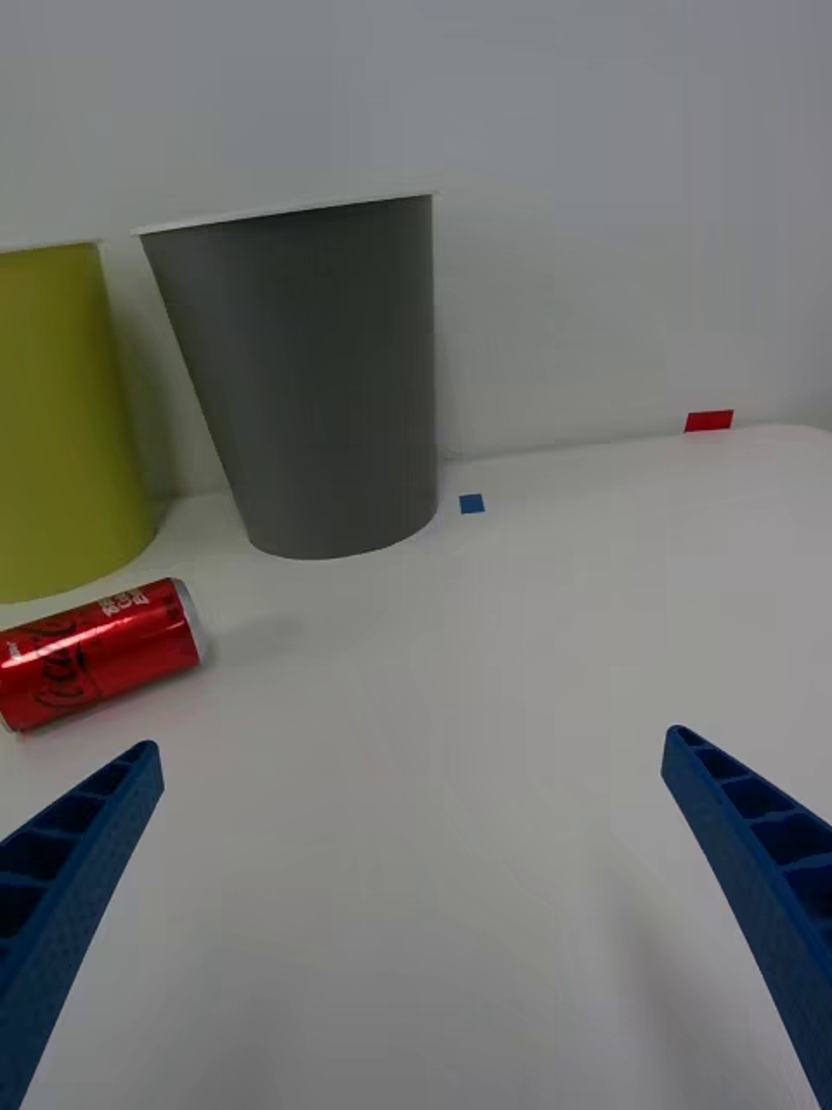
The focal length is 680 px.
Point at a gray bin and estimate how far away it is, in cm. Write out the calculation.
Position in the image: (323, 373)
Opposite edges: (284, 212), (325, 557)
Apparent size = √((325 − 284)² + (557 − 212)²) = 347 px
Actual size ≈ 22.5 cm
Depth = focal length × actual size ÷ apparent size = 680 × 22.5 ÷ 347 = 44.1 cm
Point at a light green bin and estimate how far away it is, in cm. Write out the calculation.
Position in the image: (59, 418)
Opposite edges: (77, 245), (77, 587)
Apparent size = 587 − 245 = 342 px
Actual size ≈ 23.6 cm
Depth = focal length × actual size ÷ apparent size = 680 × 23.6 ÷ 342 = 46.9 cm
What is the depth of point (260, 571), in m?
0.491
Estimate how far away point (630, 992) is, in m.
0.207
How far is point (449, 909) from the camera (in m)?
0.238
